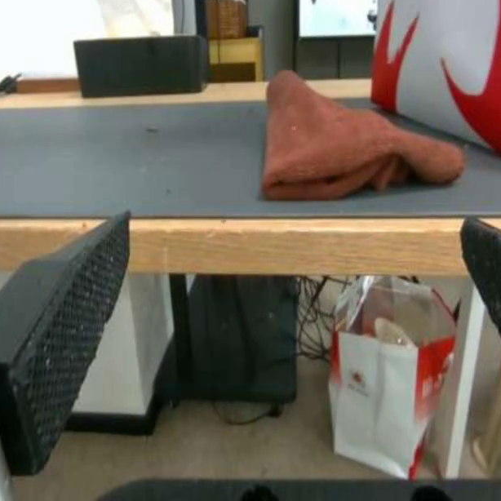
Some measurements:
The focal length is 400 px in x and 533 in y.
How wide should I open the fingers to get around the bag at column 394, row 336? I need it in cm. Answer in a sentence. The bag at column 394, row 336 is approximately 28.4 cm in width.
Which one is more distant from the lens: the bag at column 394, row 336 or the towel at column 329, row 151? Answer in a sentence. When the bag at column 394, row 336 and the towel at column 329, row 151 are compared by camera distance, the farther is the bag.
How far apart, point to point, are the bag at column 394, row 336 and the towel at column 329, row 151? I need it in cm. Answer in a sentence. From the bag at column 394, row 336 to the towel at column 329, row 151 it is 90.8 cm.
